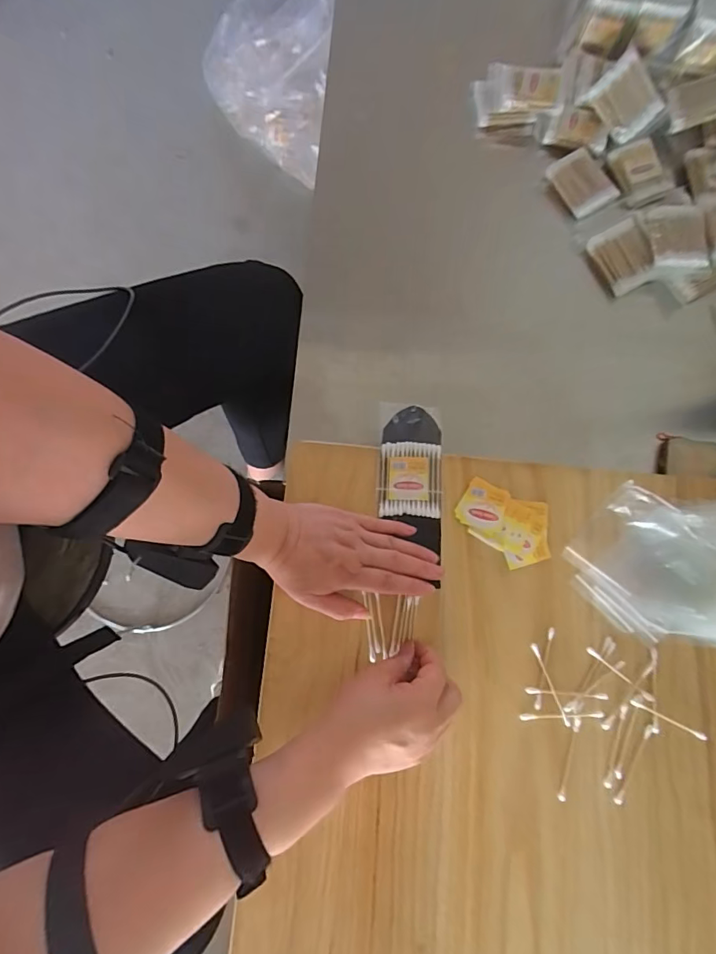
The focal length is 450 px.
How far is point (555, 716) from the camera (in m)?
0.41
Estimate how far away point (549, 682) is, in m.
0.42
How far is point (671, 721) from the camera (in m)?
0.41
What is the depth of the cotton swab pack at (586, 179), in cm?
55.4
